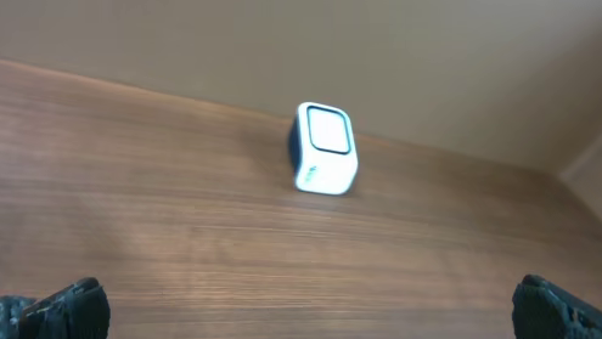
Depth to the surface at <448, 90>, please.
(A) 763 millimeters
(B) 1362 millimeters
(A)
distance from camera to the surface at <443, 146>?
(A) 246 millimeters
(B) 570 millimeters
(C) 374 millimeters
(D) 869 millimeters
(D)
I'd like the distance from the camera to the surface at <350, 16>.
(A) 364 millimeters
(B) 621 millimeters
(B)
Which is farther from the spot the photo was taken from, the surface at <116, 202> or the surface at <443, 213>?
(A) the surface at <116, 202>
(B) the surface at <443, 213>
(B)
